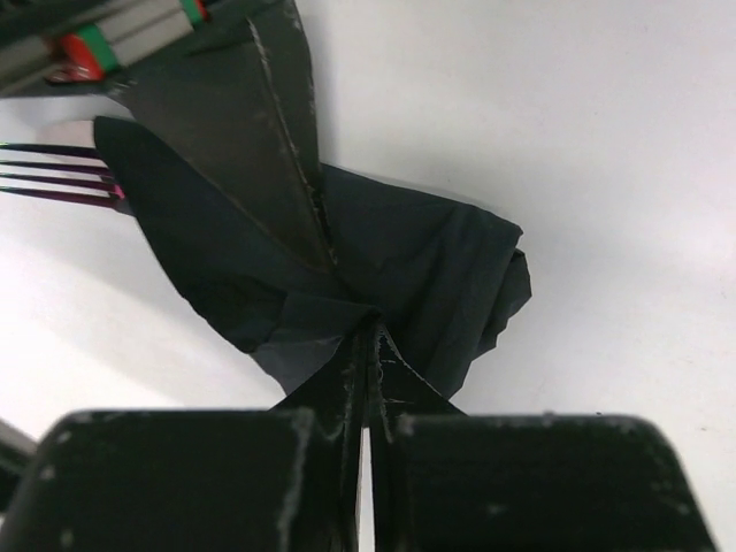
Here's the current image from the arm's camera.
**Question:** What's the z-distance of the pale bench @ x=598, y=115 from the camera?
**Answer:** approximately 11.8 cm

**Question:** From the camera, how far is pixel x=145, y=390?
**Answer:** approximately 25.8 cm

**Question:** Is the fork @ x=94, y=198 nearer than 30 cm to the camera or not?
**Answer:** yes

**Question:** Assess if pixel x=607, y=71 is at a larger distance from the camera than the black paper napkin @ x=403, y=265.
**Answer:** no

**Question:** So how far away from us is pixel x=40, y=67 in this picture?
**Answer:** approximately 8.2 cm

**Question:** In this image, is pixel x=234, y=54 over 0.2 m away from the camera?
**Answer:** no

